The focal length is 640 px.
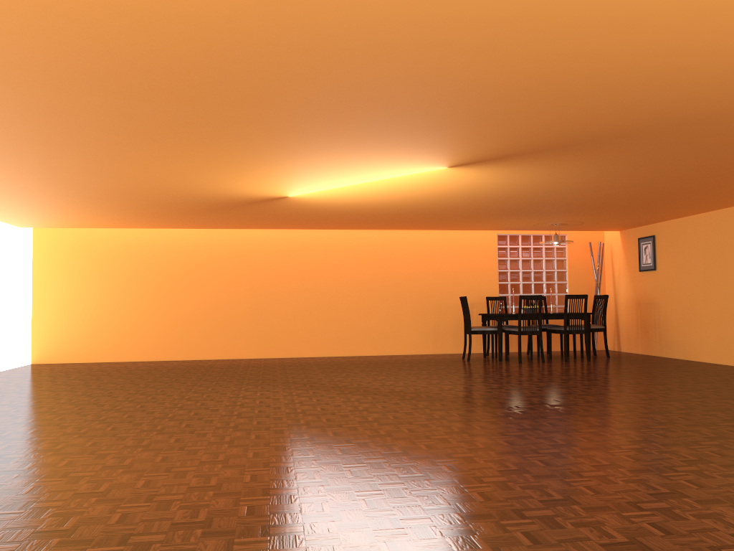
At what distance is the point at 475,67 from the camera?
107 inches

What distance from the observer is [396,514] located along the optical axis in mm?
2131

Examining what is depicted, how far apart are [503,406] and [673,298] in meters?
4.58

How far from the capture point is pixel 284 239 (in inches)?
345

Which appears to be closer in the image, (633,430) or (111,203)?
(633,430)

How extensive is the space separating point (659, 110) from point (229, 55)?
2.25m

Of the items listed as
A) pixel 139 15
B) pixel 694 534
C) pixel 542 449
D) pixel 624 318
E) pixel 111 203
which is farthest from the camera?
pixel 624 318

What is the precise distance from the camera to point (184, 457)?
2987 mm

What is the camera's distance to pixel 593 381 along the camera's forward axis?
5676 mm

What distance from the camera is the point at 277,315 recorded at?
28.6 feet

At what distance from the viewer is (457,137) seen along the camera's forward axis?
3.86 m

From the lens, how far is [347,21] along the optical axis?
227 centimetres

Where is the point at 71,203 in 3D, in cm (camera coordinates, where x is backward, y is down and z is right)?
(-610, -69, -284)

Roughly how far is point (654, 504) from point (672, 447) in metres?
0.99

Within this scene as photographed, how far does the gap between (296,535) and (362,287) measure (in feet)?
22.9

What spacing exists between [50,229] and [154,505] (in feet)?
23.2

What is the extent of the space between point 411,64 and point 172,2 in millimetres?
1007

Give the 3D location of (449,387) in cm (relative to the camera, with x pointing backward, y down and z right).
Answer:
(-541, 95, 70)

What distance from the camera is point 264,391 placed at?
5.28 meters

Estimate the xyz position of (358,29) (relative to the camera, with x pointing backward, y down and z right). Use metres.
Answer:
(-2.33, -0.90, -0.03)

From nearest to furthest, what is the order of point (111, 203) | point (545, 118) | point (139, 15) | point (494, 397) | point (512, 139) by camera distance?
point (139, 15) → point (545, 118) → point (512, 139) → point (494, 397) → point (111, 203)

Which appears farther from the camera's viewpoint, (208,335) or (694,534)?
(208,335)

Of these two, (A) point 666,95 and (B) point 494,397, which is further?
(B) point 494,397
